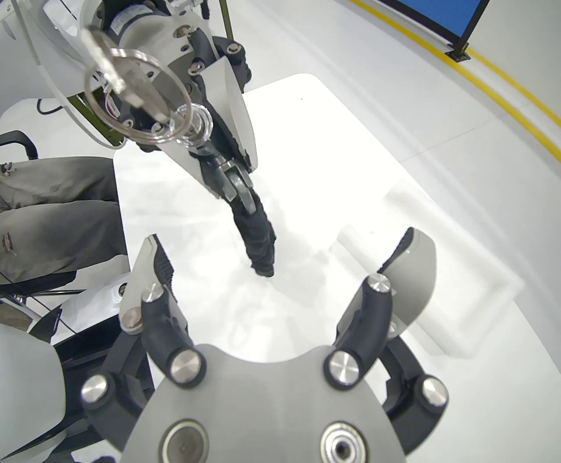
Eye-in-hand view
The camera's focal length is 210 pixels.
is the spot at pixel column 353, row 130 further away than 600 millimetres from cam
No.
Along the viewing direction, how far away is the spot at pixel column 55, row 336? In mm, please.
625 millimetres.
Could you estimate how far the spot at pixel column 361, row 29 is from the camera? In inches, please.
69.7 inches.
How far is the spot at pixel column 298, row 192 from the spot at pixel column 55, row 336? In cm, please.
87.7 centimetres.
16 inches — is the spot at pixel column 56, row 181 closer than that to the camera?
No.
